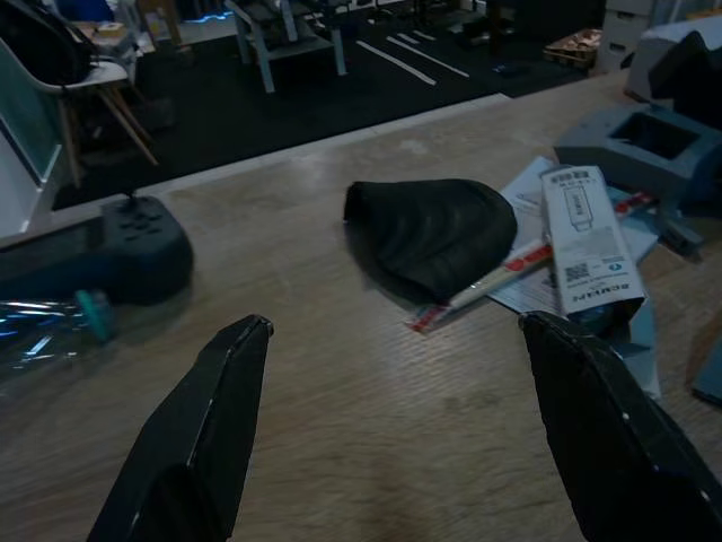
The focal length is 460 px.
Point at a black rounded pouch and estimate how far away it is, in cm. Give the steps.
Position in the image: (434, 232)
Endpoints: (350, 247), (514, 241)
Apparent size = sqrt((514 - 350)^2 + (247 - 241)^2) = 164 px
Actual size: about 9.9 cm
Distance = focal length * actual size / apparent size = 460 * 9.9 / 164 = 27.8 cm
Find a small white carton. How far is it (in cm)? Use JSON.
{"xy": [587, 237], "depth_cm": 22.2}
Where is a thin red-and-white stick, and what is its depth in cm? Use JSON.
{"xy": [480, 288], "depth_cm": 24.3}
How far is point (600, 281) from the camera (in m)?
0.196
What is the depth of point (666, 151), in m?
0.284
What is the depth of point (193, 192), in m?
0.366
